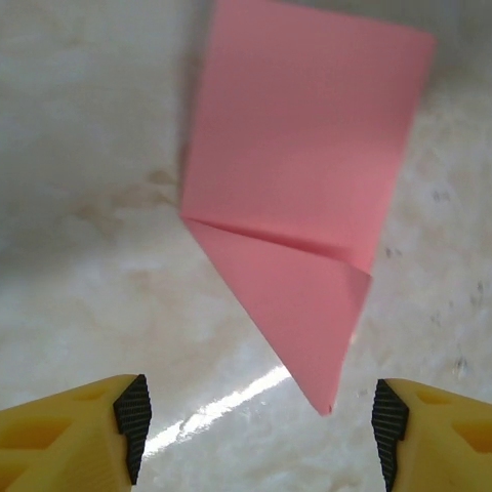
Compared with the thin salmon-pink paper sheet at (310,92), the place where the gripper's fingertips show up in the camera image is lower.
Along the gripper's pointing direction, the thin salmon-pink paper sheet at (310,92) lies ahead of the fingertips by 4.9 inches.
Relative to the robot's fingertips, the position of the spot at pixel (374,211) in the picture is higher.
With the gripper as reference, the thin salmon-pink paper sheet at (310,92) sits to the right.
